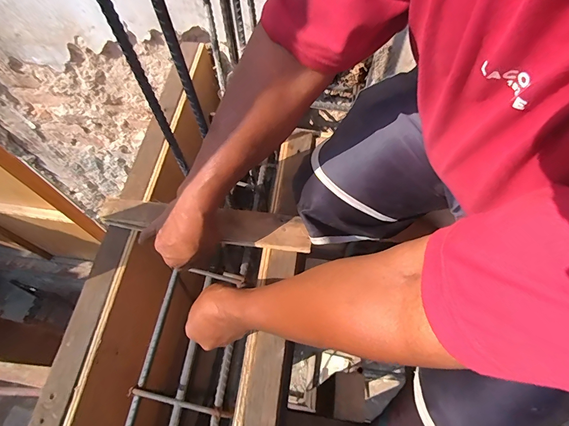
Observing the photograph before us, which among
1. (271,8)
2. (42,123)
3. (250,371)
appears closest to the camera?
(271,8)

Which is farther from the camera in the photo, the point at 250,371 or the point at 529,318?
the point at 250,371

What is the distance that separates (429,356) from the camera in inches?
7.86

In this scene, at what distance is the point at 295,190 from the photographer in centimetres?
50.1

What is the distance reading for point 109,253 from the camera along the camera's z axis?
0.525 metres

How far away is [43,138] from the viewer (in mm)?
1125

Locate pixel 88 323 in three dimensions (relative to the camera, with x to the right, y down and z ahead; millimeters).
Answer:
(-272, 153, 466)

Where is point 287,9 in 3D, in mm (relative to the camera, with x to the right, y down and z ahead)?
(2, -181, 300)

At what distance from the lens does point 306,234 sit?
1.665ft

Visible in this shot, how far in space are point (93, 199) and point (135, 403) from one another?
1.242 m

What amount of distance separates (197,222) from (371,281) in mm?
249

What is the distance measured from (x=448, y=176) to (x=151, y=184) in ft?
1.493

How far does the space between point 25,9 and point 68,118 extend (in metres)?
0.367

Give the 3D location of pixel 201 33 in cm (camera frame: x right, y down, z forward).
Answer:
(-17.7, -38.4, 72.0)

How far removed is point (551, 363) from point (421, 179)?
328 millimetres

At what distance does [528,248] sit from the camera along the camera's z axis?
0.153 meters

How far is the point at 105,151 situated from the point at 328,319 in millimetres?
1158

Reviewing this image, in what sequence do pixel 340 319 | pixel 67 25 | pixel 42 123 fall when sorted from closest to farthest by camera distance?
1. pixel 340 319
2. pixel 67 25
3. pixel 42 123

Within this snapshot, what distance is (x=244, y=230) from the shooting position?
51.3 centimetres

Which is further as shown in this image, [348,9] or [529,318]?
[348,9]

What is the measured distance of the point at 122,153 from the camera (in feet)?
3.804

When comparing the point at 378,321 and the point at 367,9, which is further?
the point at 367,9

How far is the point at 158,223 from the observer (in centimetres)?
49.5
